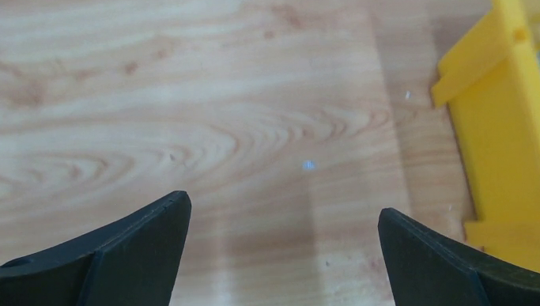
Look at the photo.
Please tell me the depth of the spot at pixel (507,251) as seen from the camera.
17.1 cm
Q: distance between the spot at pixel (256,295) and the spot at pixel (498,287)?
15.4 cm
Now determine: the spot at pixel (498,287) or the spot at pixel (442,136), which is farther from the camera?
The spot at pixel (442,136)
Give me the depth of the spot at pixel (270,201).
21.1 cm
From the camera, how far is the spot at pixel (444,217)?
20.6 cm
